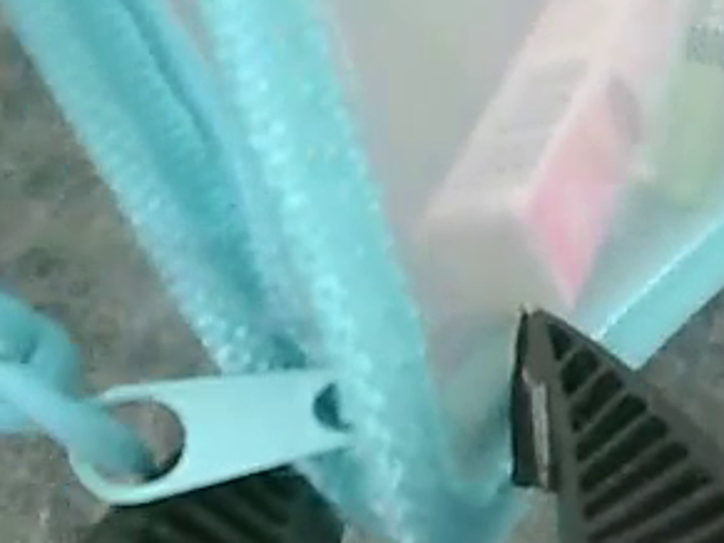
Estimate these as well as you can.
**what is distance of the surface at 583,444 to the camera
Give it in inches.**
Depth: 4.4 in.

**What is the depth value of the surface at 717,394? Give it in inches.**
Approximately 8.9 in.

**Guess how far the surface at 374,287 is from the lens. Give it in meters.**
Close to 0.102 m.

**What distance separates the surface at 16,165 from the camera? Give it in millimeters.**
Close to 212 mm.

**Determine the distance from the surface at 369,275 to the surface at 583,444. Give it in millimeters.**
It comes to 28 mm.

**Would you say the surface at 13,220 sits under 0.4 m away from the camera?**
yes

